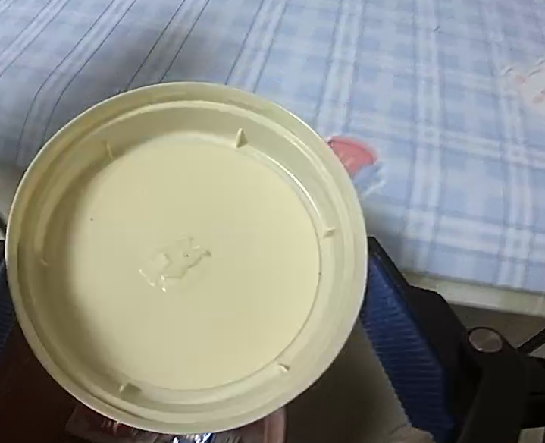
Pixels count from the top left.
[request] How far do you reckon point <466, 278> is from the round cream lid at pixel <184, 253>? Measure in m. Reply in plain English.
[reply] The distance of point <466, 278> from the round cream lid at pixel <184, 253> is about 0.142 metres.
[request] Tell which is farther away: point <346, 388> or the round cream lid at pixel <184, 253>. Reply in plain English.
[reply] As for point <346, 388> and the round cream lid at pixel <184, 253>, the farther away is point <346, 388>.
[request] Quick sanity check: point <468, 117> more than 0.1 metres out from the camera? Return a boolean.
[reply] true
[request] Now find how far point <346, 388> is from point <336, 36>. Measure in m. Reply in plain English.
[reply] Point <346, 388> lies at a distance from point <336, 36> of about 0.507 metres.
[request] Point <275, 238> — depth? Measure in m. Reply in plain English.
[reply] Seen from the camera, point <275, 238> lies at a depth of 0.121 metres.
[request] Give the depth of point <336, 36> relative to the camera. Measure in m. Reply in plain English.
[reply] Along the camera's viewing axis, point <336, 36> is 0.265 metres out.
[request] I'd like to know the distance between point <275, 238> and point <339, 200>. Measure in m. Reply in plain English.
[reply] The distance from point <275, 238> to point <339, 200> is 0.019 metres.
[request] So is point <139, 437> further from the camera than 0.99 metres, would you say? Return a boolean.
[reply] false
